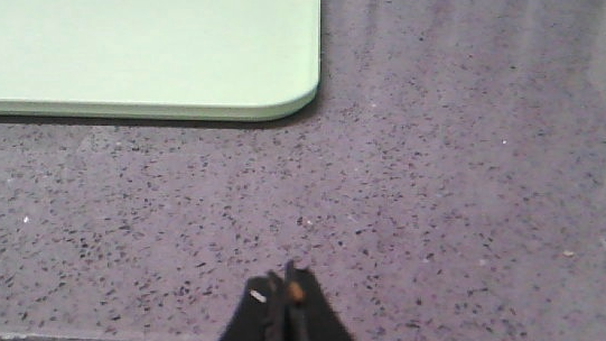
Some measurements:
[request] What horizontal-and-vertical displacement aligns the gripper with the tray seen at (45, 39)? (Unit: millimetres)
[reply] 160 millimetres to the left, 19 millimetres up
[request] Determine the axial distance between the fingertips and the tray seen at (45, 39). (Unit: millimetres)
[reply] 287 millimetres
